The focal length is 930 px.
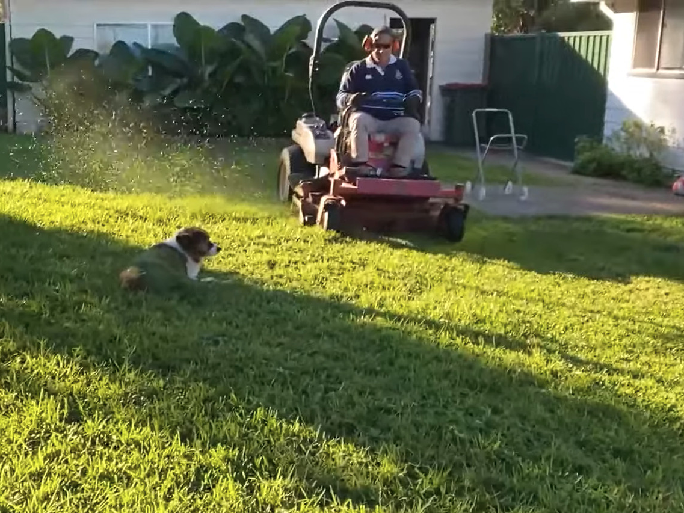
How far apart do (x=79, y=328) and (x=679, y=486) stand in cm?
265

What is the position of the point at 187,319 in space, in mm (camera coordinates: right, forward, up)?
(-765, 4581, -309)

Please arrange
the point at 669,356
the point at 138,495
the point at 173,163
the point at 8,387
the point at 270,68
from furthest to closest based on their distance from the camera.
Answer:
the point at 270,68, the point at 173,163, the point at 669,356, the point at 8,387, the point at 138,495

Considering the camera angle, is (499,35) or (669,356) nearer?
(669,356)

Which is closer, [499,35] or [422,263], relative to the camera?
[422,263]

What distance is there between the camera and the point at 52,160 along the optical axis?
35.1 ft

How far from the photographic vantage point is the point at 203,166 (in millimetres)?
10864

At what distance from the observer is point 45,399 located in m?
3.48

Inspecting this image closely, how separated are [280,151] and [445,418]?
9907 mm

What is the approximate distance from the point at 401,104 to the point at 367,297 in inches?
98.6

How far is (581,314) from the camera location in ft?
17.1

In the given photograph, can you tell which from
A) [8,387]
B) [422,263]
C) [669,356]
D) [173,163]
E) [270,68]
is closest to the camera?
[8,387]

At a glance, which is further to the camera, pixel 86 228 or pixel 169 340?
pixel 86 228

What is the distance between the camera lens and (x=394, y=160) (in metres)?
7.26

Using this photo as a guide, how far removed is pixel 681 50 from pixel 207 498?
34.2 feet

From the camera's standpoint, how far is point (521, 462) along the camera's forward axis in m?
3.26

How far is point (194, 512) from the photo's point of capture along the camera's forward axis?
110 inches

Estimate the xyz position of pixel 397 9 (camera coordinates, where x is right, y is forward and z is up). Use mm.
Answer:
(470, 7822, 2074)

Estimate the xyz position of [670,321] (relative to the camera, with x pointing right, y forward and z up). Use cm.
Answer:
(184, 523, -36)

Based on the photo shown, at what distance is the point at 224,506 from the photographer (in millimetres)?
2838

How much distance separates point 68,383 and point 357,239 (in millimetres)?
3592

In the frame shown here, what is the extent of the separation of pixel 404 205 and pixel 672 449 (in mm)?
3871

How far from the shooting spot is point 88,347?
4048 millimetres
